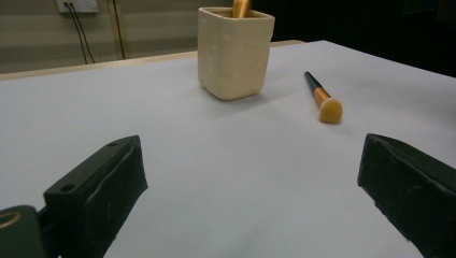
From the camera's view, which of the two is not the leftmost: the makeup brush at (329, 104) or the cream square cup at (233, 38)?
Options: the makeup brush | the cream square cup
the makeup brush
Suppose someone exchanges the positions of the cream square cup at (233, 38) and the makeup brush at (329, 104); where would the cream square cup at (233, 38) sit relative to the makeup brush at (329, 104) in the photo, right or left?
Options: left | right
right
